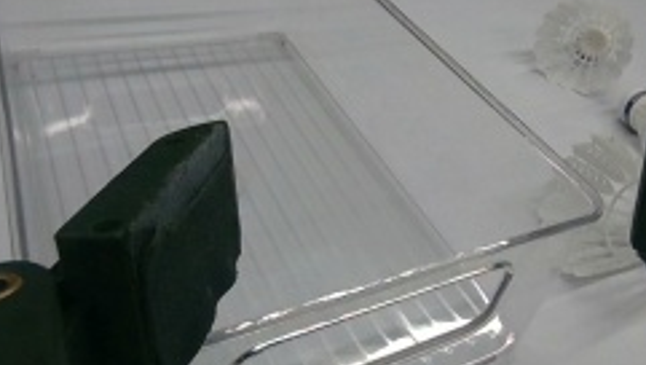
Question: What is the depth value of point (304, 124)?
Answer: Somewhere near 31.5 cm.

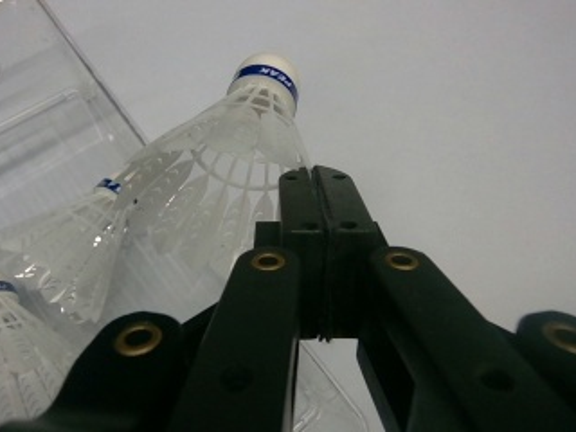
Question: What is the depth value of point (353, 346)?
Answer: Somewhere near 23.4 cm.

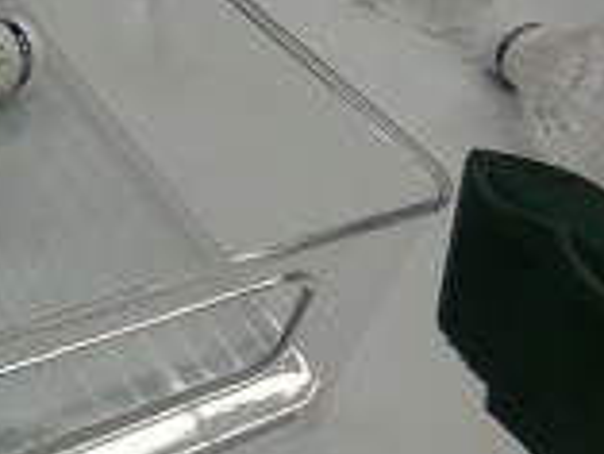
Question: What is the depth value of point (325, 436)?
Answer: Somewhere near 22.6 cm.

